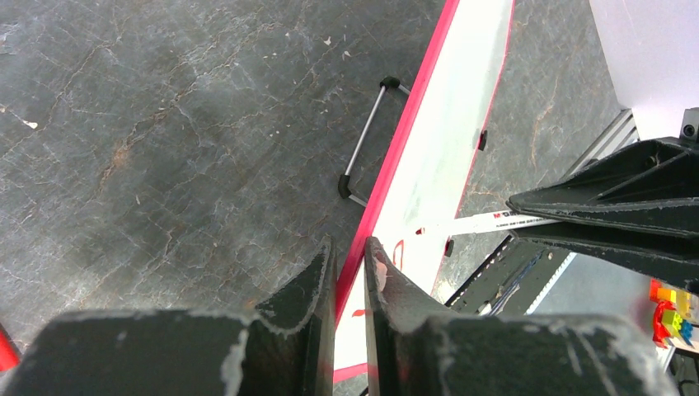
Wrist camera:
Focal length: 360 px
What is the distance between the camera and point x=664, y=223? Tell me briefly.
148 mm or so.
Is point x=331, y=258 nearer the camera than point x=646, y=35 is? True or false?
true
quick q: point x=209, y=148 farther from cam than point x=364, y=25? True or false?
false
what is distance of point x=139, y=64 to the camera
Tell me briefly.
Depth: 291 mm.
